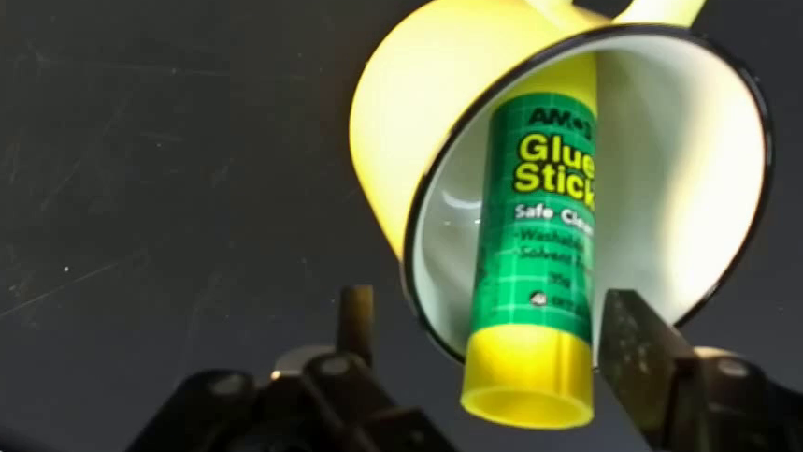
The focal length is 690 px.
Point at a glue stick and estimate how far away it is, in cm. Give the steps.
Pixel: (528, 354)
Endpoints: (479, 240), (593, 241)
Span in pixels = √((593 − 479)² + (241 − 240)²) = 114 px
Actual span ≈ 2.7 cm
Depth = focal length × actual span / span in pixels = 690 × 2.7 / 114 = 16.3 cm
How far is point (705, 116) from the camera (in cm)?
16.4
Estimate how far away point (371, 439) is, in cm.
9.6
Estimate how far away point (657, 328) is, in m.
0.143
